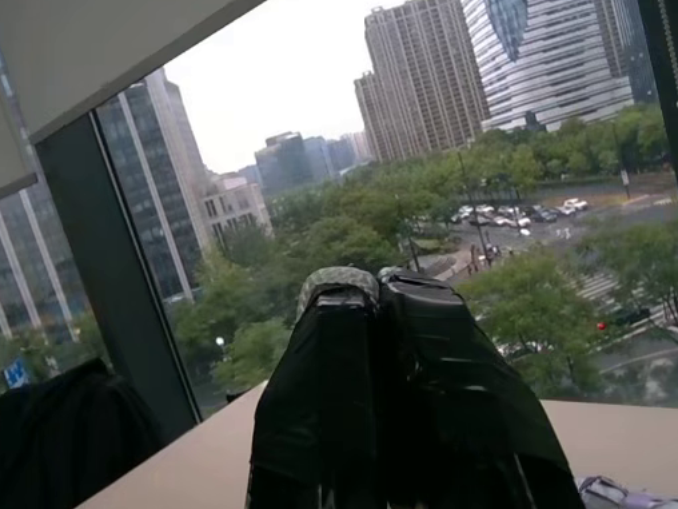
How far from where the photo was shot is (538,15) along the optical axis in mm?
801

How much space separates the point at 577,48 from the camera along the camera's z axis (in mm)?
786

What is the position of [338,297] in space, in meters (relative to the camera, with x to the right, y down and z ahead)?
(0.000, 0.007, 0.083)

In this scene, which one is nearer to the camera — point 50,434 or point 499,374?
point 499,374

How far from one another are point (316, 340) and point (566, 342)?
98.3 centimetres

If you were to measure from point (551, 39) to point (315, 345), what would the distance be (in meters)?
0.871

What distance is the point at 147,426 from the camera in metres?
0.884

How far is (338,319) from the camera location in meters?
0.076

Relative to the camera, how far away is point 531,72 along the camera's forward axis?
837 millimetres

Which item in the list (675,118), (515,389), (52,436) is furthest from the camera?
(52,436)

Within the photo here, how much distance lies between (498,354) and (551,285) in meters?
0.940

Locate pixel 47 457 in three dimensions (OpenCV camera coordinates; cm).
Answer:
(-48.6, 33.9, 85.6)

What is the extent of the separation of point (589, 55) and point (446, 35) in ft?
0.765

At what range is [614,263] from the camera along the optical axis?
869 millimetres

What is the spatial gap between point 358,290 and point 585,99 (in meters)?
0.845

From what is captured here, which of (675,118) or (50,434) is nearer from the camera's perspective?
(675,118)

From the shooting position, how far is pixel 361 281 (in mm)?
93

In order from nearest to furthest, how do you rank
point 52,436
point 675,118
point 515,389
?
point 515,389, point 675,118, point 52,436

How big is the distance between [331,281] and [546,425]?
4.3 centimetres

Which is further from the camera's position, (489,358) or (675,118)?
(675,118)

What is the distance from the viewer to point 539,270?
94.5cm

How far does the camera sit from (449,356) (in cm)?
6.7

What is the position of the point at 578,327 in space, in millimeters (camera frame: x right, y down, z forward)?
(420, 129, 938)
